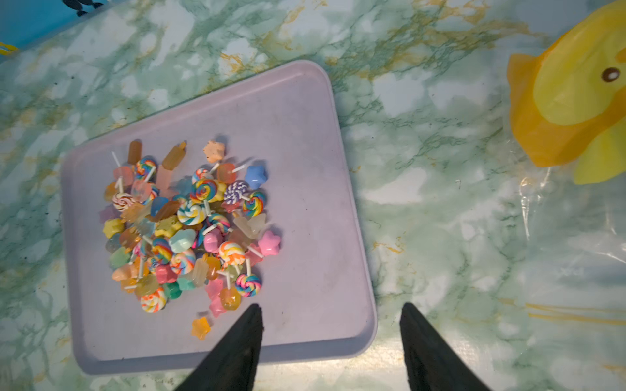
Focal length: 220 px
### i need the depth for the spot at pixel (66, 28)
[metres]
0.323 metres

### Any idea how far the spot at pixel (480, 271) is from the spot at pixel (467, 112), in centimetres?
13.1 centimetres

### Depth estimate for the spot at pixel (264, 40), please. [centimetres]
24.9 centimetres

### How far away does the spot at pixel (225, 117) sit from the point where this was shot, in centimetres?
25.0 centimetres

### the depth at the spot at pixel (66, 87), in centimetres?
31.7 centimetres

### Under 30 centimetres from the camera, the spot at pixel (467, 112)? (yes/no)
yes

